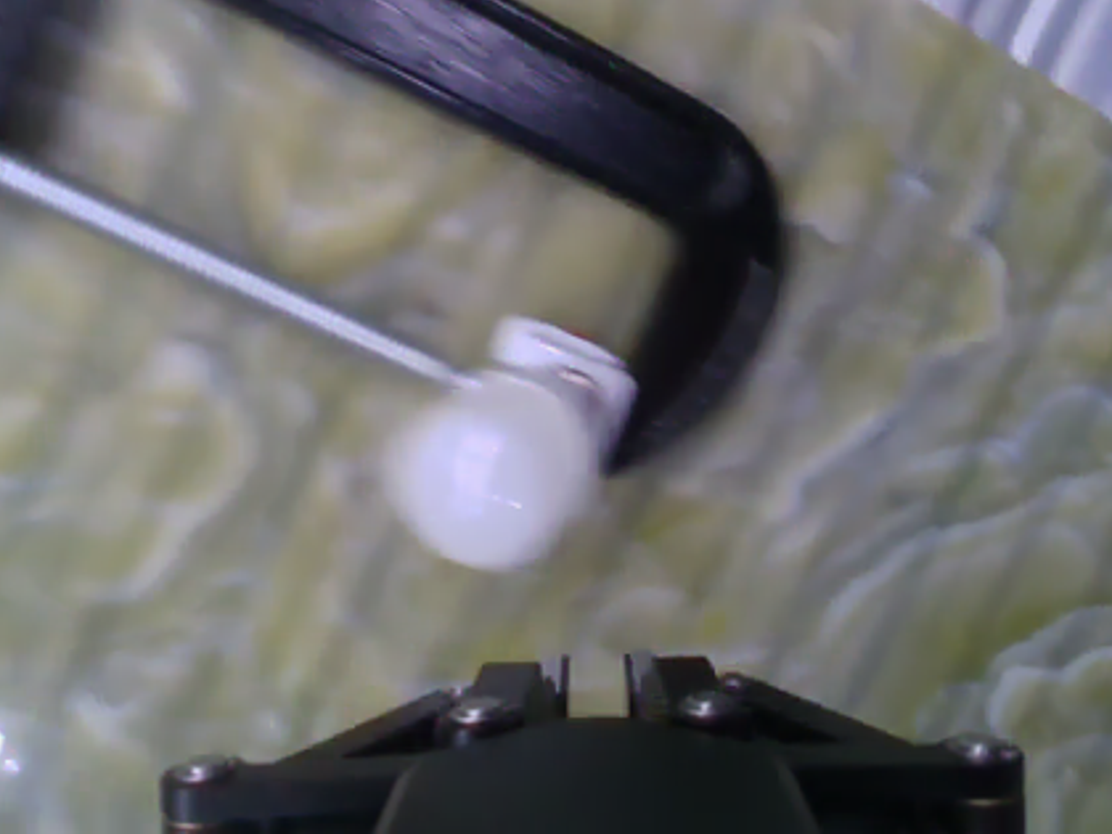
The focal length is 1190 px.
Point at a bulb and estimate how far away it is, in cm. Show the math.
Pixel: (493, 454)
Edges: (425, 540), (565, 400)
Size in pixels = sqrt((565 - 425)**2 + (540 - 400)**2) = 198 px
Actual size ~ 5.6 cm
Distance = focal length * actual size / size in pixels = 1190 * 5.6 / 198 = 33.7 cm
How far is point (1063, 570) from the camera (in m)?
0.502
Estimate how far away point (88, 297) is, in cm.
40.6
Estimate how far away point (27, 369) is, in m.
0.405
